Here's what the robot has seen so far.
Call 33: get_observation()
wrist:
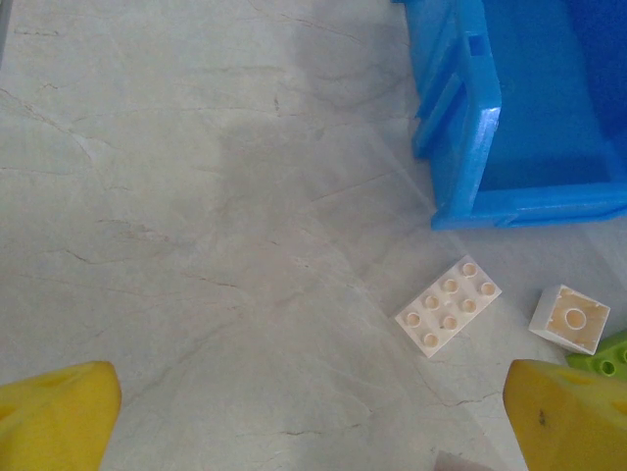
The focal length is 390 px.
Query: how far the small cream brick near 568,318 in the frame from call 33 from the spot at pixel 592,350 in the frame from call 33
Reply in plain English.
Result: Straight-line distance, the small cream brick near 568,318 in the frame from call 33 to the spot at pixel 592,350 in the frame from call 33: 2.1 cm.
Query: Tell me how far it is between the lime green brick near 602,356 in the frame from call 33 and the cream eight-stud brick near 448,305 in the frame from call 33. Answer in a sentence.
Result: The vector from the lime green brick near 602,356 in the frame from call 33 to the cream eight-stud brick near 448,305 in the frame from call 33 has a length of 9.7 cm.
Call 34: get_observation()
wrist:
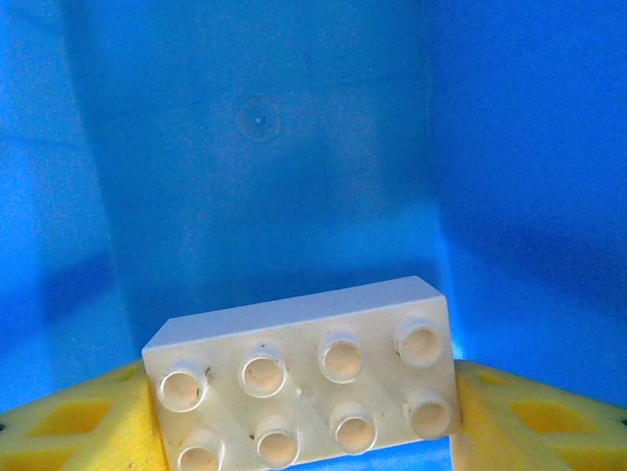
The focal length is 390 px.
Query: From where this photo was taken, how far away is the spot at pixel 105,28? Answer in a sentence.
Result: Looking through the camera, the spot at pixel 105,28 is about 13.0 cm away.
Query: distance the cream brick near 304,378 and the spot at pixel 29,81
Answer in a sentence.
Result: Measured in 3D, the distance from the cream brick near 304,378 to the spot at pixel 29,81 is 11.4 cm.
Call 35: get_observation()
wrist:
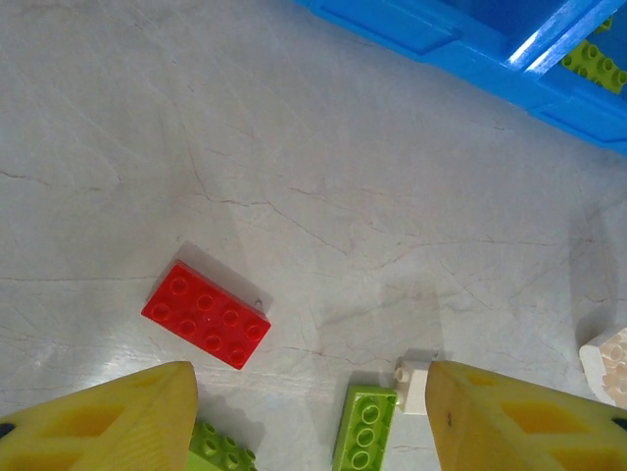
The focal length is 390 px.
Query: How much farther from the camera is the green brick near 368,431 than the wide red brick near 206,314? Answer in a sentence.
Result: The green brick near 368,431 is more remote from the camera than the wide red brick near 206,314 by 4.9 cm.
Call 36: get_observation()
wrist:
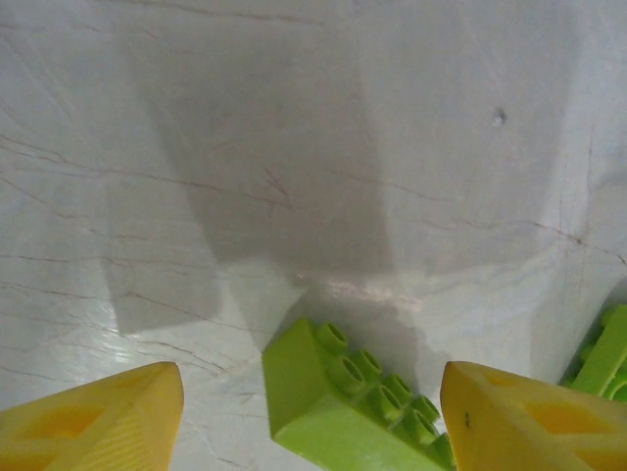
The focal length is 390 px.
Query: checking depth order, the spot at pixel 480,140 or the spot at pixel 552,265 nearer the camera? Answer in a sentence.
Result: Checking the spot at pixel 480,140 against the spot at pixel 552,265, the one with less depth is the spot at pixel 480,140.
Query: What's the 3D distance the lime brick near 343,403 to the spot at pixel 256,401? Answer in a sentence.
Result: The lime brick near 343,403 and the spot at pixel 256,401 are 4.6 cm apart.
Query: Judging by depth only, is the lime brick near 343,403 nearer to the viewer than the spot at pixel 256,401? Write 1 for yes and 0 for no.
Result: 1
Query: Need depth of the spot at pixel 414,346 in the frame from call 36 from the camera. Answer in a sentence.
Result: The distance from the camera to the spot at pixel 414,346 in the frame from call 36 is 12.9 cm.
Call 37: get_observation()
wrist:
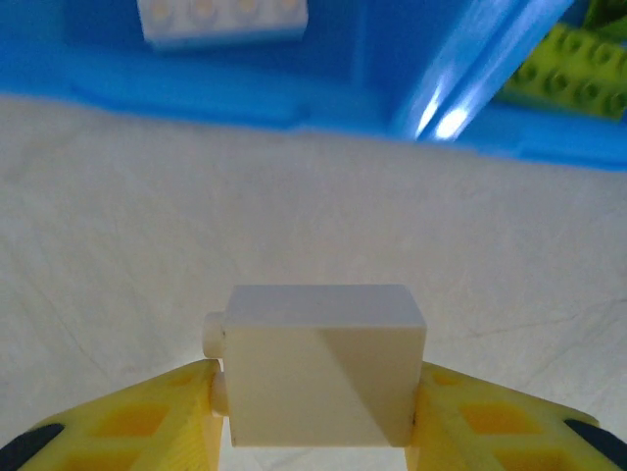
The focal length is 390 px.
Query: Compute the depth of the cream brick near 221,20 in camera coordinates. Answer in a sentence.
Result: Looking through the camera, the cream brick near 221,20 is about 14.6 cm away.
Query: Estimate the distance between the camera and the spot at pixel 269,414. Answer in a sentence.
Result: In camera coordinates, the spot at pixel 269,414 has a depth of 8.0 cm.
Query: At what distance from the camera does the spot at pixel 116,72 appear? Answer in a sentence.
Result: The camera sees the spot at pixel 116,72 at a depth of 11.6 cm.
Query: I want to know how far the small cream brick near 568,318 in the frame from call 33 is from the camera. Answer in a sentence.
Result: Along the camera's viewing axis, the small cream brick near 568,318 in the frame from call 33 is 23.3 cm out.
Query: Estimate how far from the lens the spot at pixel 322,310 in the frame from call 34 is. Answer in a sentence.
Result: The camera is separated from the spot at pixel 322,310 in the frame from call 34 by 8.3 cm.
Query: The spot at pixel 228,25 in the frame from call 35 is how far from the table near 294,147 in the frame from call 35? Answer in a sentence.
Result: Between the table near 294,147 in the frame from call 35 and the spot at pixel 228,25 in the frame from call 35, the distance is 7.6 cm.
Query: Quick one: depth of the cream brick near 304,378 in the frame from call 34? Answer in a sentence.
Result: The cream brick near 304,378 in the frame from call 34 lies at roughly 7.9 cm from the camera.
